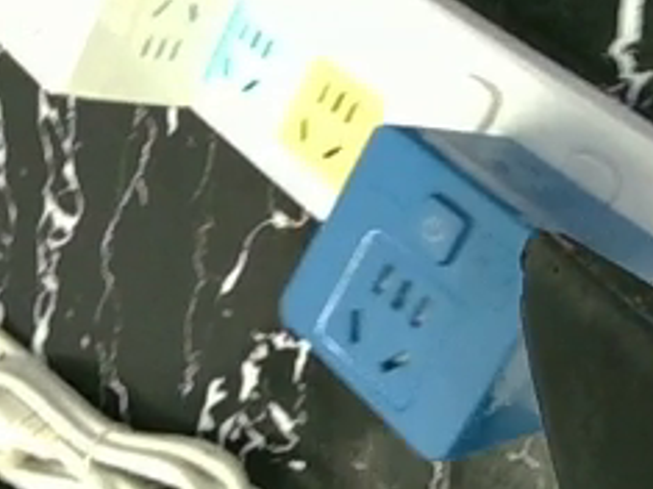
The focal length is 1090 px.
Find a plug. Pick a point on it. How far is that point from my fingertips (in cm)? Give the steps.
Where the fingertips would meet: pixel (248, 259), depth ~ 14.9 cm
Plug: pixel (432, 295), depth ~ 24.8 cm
Forward = object depth - fingertip depth = 24.8 - 14.9 = 9.9 cm
Right of the fingertips ~ 4.1 cm
Down from the fingertips ~ 2.1 cm
Total distance = sqrt(forward**2 + right**2 + down**2) = sqrt(9.9**2 + 4.1**2 + 2.1**2) = 10.9 cm
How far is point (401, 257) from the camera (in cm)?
25.4
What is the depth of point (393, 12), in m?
0.332
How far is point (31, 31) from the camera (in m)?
0.354
